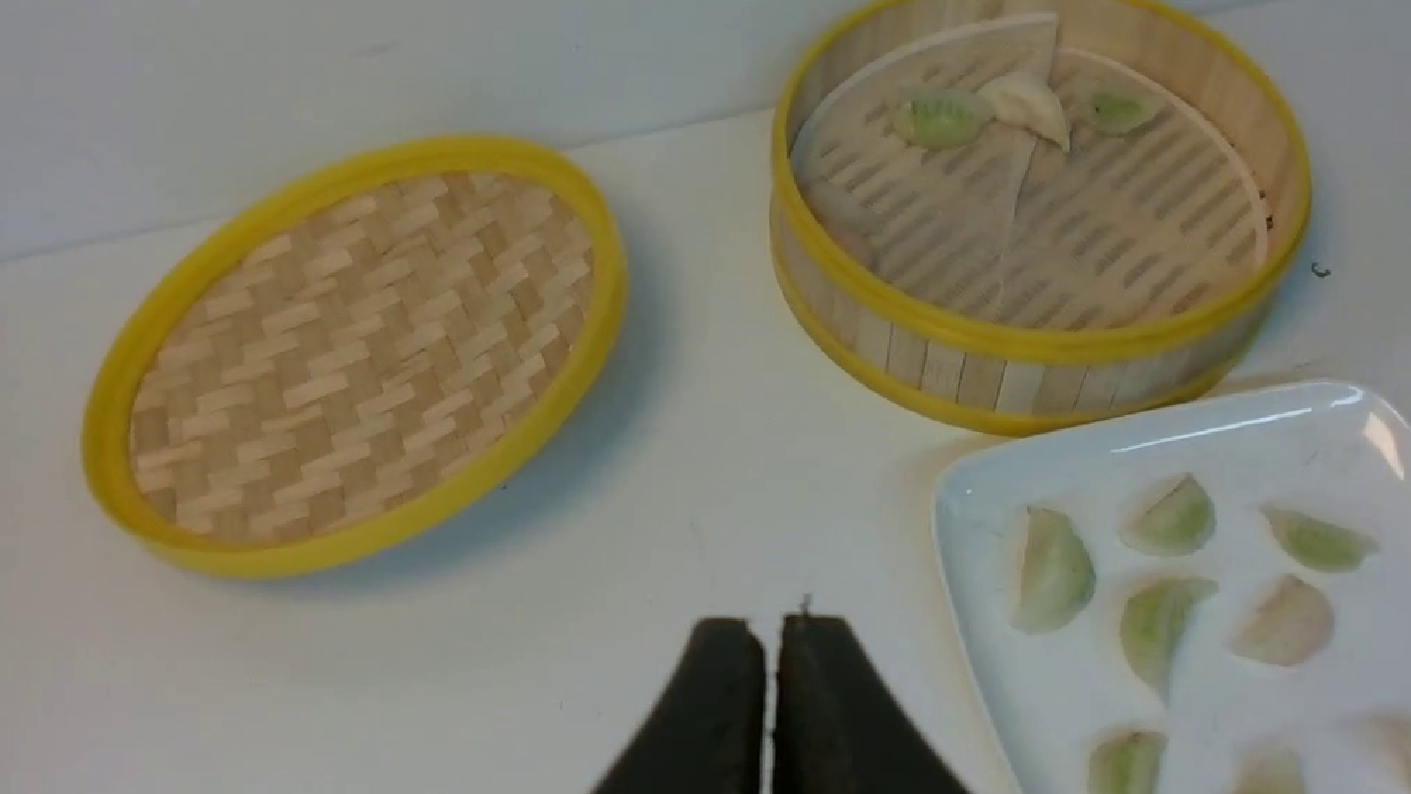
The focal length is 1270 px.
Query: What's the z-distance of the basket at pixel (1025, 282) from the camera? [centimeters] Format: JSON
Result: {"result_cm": 61.2}
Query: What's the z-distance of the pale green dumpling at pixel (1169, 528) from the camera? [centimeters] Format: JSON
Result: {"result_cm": 55.7}
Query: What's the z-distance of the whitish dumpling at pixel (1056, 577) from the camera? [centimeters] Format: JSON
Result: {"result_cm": 53.9}
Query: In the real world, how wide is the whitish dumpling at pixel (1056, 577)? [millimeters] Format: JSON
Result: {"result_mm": 32}
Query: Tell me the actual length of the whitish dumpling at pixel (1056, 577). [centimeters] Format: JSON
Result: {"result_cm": 5.2}
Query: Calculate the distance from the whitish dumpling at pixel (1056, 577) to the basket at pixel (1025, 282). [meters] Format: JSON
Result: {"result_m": 0.151}
